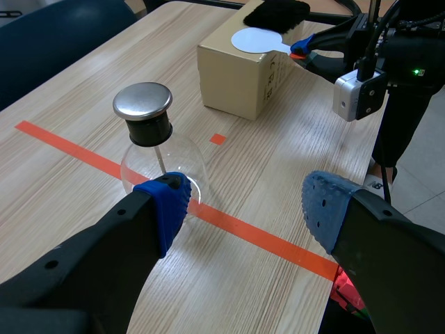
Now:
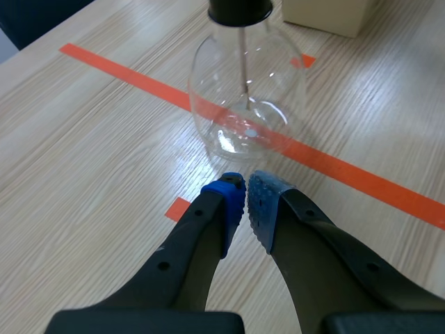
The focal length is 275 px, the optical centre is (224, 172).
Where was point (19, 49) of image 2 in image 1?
out of view
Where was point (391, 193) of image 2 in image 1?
[269, 242]
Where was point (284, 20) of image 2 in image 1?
[204, 105]
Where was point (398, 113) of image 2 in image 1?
[279, 181]
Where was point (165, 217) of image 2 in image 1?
hidden
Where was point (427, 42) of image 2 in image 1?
[302, 125]
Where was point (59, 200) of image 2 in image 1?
[17, 265]
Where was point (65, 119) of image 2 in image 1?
[21, 192]
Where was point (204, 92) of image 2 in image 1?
[132, 182]
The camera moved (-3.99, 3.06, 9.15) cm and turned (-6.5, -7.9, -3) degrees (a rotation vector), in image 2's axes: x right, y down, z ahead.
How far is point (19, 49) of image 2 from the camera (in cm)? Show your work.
Same point in image 1: out of view, so can't triangulate
Depth by eye ≈ 42.9 cm
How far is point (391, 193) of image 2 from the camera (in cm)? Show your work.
Same point in image 1: (269, 242)
Lens distortion: small
Corrected for the turn = (269, 242) rotated by (6.5, 7.9, 3) degrees = (305, 214)
Shift in x = 305 - 391 = -86 px
Pixels from centre = 305 - 224 = 81 px
Depth = (focal length × move right - pixels from centre × move ahead) / shift = (275 × (-3.99) - 81 × 9.15) / (-86) = (-1097.25 - 741.15) / (-86) = -1838.4 / (-86) = 21.4 cm
